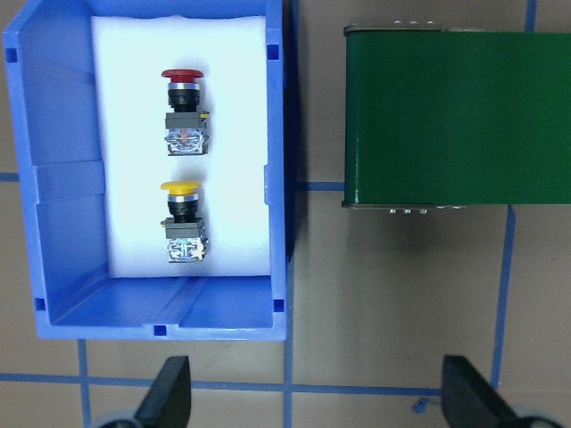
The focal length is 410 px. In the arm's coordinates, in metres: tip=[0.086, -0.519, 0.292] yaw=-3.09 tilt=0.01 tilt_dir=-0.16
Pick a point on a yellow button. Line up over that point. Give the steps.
Yellow button: at (177, 187)
Going straight down, the gripper lands at: (304, 238)
Gap right in the image ≈ -0.118 m
Gap up in the image ≈ 0.061 m
Image right, in the arm's axes = (cos(yaw), sin(yaw)) = (cos(-3.09), sin(-3.09)) = (-0.999, -0.052)
Image up, in the arm's axes = (-sin(yaw), cos(yaw)) = (0.052, -0.999)
Move = gap right * image right + gap up * image up = -0.118 * (-0.999, -0.052) + 0.061 * (0.052, -0.999) = (0.121, -0.055) m
Target = tip + move = (0.086, -0.519) + (0.121, -0.055) = (0.207, -0.574) m
Distance to move = sqrt(0.121^2 + (-0.055)^2) = 0.133 m
Lined up already (within 0.02 m)? 0.133 >= 0.02, so no
